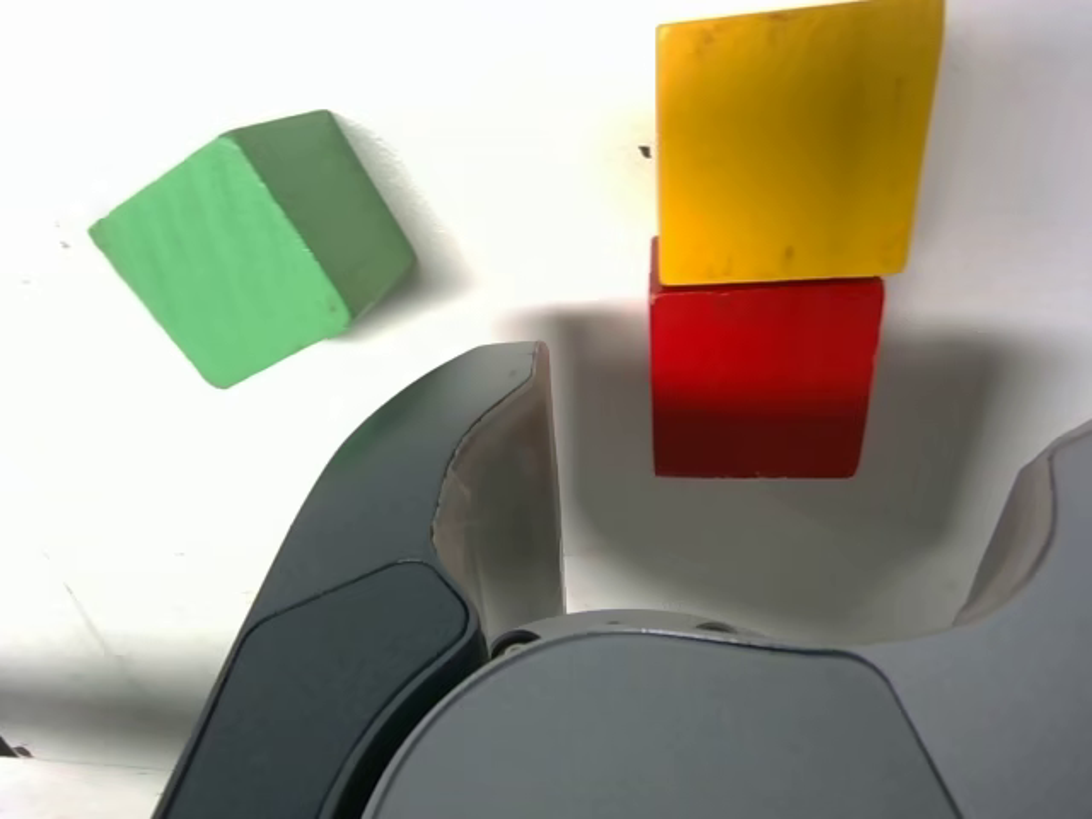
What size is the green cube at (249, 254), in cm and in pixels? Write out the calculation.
Actual size ≈ 5.4 cm
Opposite edges: (158, 318), (365, 174)
Apparent size = √((365 - 158)² + (318 - 174)²) = 252 px
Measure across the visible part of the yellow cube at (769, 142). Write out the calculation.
Actual size ≈ 3.9 cm
Opposite edges: (659, 145), (925, 139)
Apparent size = √((925 - 659)² + (145 - 139)²) = 266 px
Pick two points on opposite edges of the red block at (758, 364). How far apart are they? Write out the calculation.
Actual size ≈ 4.0 cm
Opposite edges: (650, 357), (873, 373)
Apparent size = √((873 - 650)² + (373 - 357)²) = 224 px
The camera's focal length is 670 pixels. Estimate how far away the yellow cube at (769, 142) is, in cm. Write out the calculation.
Distance = focal length × actual size / apparent size = 670 × 3.9 / 266 = 9.8 cm
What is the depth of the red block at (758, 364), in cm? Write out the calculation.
Distance = focal length × actual size / apparent size = 670 × 4.0 / 224 = 12.0 cm
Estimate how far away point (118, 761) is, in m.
0.308
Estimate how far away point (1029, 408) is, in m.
0.158
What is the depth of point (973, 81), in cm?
12.7
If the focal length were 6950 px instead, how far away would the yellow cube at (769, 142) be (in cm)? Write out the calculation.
Distance = focal length × actual size / apparent size = 6950 × 3.9 / 266 = 101.9 cm
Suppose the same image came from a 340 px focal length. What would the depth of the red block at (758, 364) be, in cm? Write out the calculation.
Distance = focal length × actual size / apparent size = 340 × 4.0 / 224 = 6.1 cm
